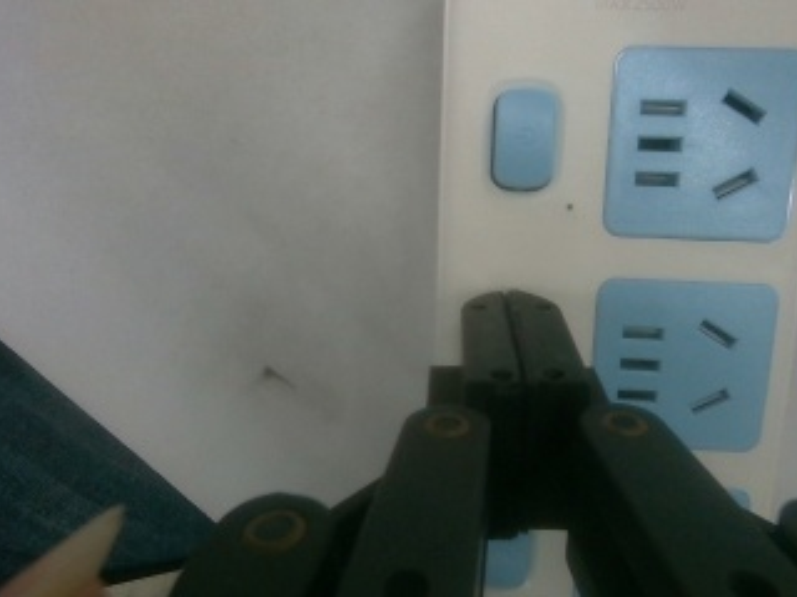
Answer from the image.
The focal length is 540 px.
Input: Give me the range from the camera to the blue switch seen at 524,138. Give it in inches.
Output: 3.9 in.
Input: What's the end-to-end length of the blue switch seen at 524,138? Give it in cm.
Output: 1.8 cm.
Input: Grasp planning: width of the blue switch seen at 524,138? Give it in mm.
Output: 12 mm.
